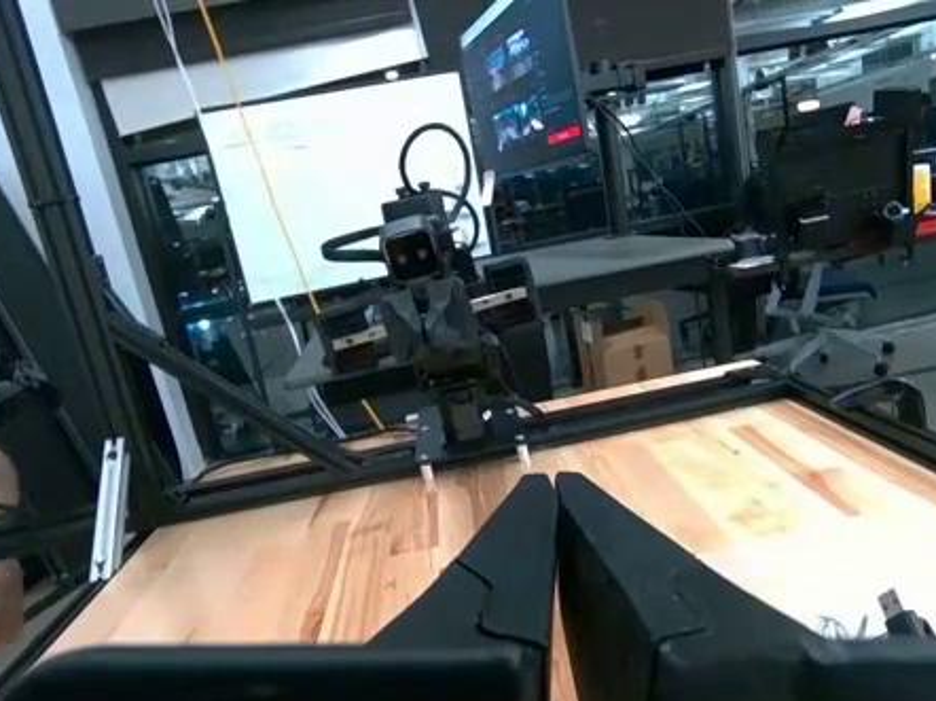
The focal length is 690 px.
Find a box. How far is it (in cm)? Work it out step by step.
Pixel: (619, 335)
Edge pixels: (579, 350), (667, 338)
Size in pixels = sqrt((667 - 579)**2 + (350 - 338)**2) = 89 px
Real size ~ 45.1 cm
Distance from the camera = focal length * real size / size in pixels = 690 * 45.1 / 89 = 349.7 cm
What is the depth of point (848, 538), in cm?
48.1
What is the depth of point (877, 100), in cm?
227.0
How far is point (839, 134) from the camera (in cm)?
225.4
